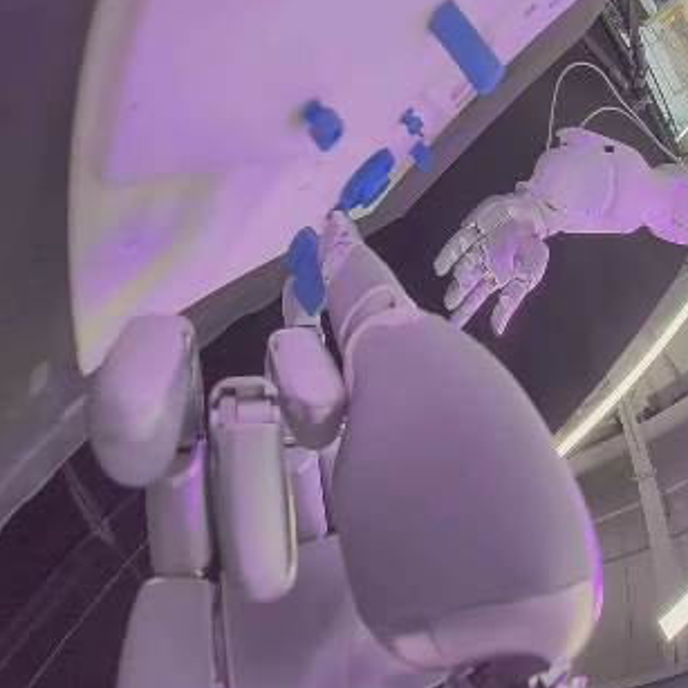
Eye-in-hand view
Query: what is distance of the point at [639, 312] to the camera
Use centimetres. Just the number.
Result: 96
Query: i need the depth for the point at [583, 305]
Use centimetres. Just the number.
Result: 97
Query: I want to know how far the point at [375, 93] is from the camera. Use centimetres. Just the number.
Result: 14
